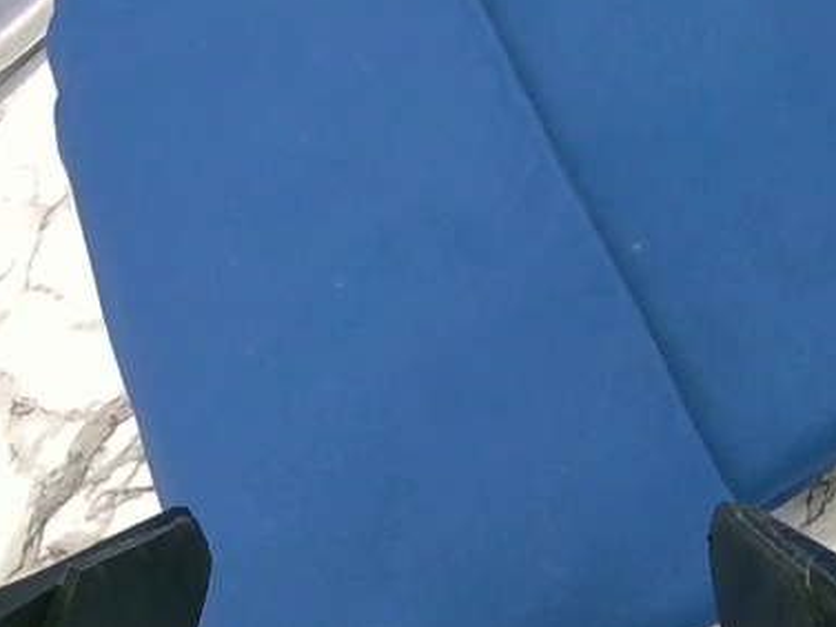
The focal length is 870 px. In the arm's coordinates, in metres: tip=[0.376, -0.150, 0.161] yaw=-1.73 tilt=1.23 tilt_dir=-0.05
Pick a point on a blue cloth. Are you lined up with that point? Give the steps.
Blue cloth: pixel (531, 218)
Where the gripper would land, going straight down: (549, 586)
Error right in the picture ≈ -0.001 m
Error up in the picture ≈ 0.102 m
Picture right, in the arm's axes = (cos(yaw), sin(yaw)) = (cos(-1.73), sin(-1.73)) = (-0.159, -0.987)
Picture up, in the arm's axes = (-sin(yaw), cos(yaw)) = (0.987, -0.159)
Move = error right × picture right + error up × picture up = -0.001 × (-0.159, -0.987) + 0.102 × (0.987, -0.159) = (0.101, -0.015) m
Goal = tip + move = (0.376, -0.150) + (0.101, -0.015) = (0.477, -0.165) m
Distance to move = √(0.101² + (-0.015)²) = 0.102 m
Lined up (within 0.02 m)? 0.102 ≥ 0.02, so no
